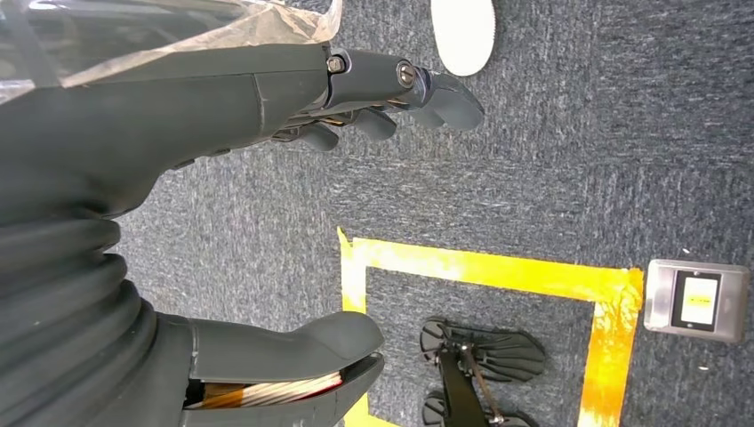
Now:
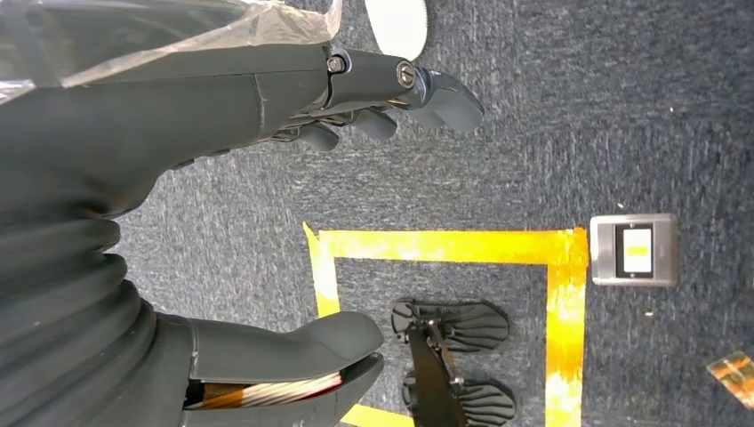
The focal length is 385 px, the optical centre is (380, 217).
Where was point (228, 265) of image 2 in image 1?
[254, 260]
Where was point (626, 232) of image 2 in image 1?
[689, 280]
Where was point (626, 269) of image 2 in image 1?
[683, 318]
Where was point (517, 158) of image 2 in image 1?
[576, 188]
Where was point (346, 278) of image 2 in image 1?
[376, 289]
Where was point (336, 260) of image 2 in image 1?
[368, 269]
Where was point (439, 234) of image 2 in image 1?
[481, 256]
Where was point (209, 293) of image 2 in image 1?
[232, 285]
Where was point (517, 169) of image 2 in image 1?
[575, 199]
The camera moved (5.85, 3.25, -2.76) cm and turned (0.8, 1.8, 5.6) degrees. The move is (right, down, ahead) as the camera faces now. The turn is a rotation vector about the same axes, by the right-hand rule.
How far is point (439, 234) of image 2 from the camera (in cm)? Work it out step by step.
Same point in image 1: (481, 256)
Lens distortion: small
Corrected for the turn = (481, 256) rotated by (-0.8, -1.8, -5.6) degrees = (472, 252)
Disparity in x = 472 − 439 = 33 px
Pixels from centre = 472 − 380 = 92 px
Depth = (focal length × move right − pixels from centre × move ahead) ÷ disparity = (385 × 5.85 − 92 × (-2.76)) ÷ 33 = (2252.25 − (-253.92)) ÷ 33 = 2506.17 ÷ 33 = 75.9 cm
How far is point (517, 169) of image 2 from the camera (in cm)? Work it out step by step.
Same point in image 1: (575, 199)
Lens distortion: small
Corrected for the turn = (575, 199) rotated by (-0.8, -1.8, -5.6) degrees = (558, 187)
Disparity in x = 558 − 517 = 41 px
Pixels from centre = 558 − 380 = 178 px
Depth = (focal length × move right − pixels from centre × move ahead) ÷ disparity = (385 × 5.85 − 178 × (-2.76)) ÷ 41 = (2252.25 − (-491.28)) ÷ 41 = 2743.53 ÷ 41 = 66.9 cm
